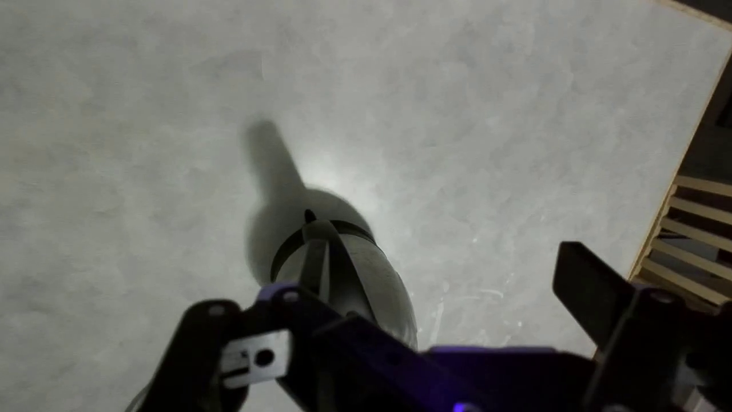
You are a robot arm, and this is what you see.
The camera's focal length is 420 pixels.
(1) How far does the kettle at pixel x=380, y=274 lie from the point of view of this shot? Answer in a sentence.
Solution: The range from the camera to the kettle at pixel x=380, y=274 is 444 mm.
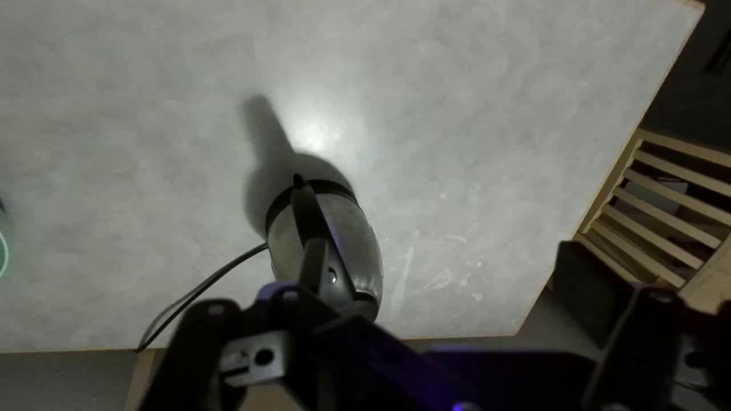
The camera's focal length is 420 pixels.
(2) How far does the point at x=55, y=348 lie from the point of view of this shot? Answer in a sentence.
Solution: The range from the camera to the point at x=55, y=348 is 689 mm.
